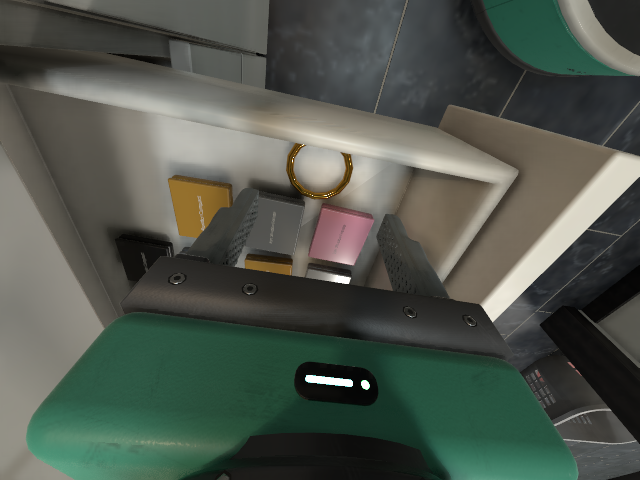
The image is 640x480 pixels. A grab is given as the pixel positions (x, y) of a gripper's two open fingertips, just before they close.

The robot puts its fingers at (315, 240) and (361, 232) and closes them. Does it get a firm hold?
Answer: No

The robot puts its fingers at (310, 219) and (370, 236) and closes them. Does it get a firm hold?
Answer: Yes

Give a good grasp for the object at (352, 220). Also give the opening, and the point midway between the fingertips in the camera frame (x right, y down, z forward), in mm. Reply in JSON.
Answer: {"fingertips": [[308, 226], [367, 242]], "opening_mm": 74, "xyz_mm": [22, -6, 286]}

